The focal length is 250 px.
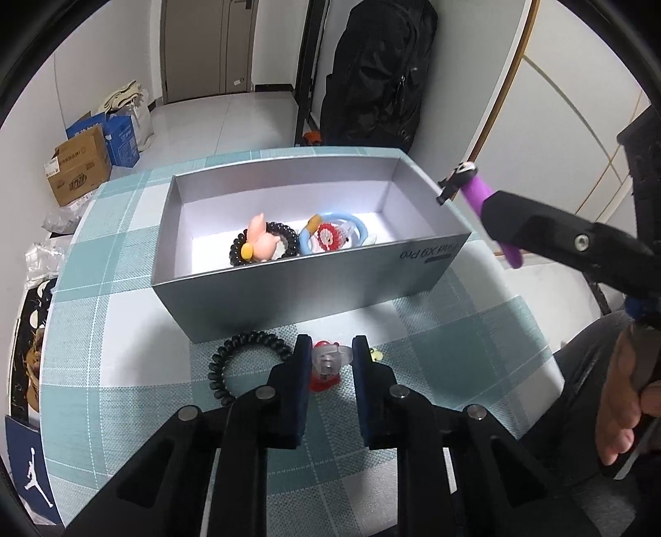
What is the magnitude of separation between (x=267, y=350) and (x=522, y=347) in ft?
0.683

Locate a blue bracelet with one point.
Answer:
(360,224)

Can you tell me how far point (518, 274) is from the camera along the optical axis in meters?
0.886

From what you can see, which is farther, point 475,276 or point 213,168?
point 475,276

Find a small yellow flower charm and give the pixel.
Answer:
[375,352]

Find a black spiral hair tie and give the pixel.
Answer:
(244, 342)

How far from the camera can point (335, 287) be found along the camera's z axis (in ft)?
0.457

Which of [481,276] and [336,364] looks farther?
[481,276]

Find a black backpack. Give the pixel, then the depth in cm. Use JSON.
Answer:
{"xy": [371, 74], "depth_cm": 34.7}

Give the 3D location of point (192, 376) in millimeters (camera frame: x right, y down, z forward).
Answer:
(-81, 56, 128)

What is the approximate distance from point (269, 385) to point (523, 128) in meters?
0.568

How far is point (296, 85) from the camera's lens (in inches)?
65.48

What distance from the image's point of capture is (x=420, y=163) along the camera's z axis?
0.495m

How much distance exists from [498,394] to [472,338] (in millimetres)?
49

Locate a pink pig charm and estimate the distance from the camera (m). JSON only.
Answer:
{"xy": [262, 243], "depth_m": 0.168}

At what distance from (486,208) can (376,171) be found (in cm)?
14.1

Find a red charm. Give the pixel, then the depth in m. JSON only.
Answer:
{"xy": [328, 361], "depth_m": 0.118}

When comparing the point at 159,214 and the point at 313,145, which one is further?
the point at 313,145

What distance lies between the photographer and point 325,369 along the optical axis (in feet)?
0.389

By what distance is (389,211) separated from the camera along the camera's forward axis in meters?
0.226

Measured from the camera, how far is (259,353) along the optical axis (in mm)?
144

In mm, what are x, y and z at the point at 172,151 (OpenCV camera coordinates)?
(-832, -687, 1024)

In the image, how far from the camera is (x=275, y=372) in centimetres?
9.0
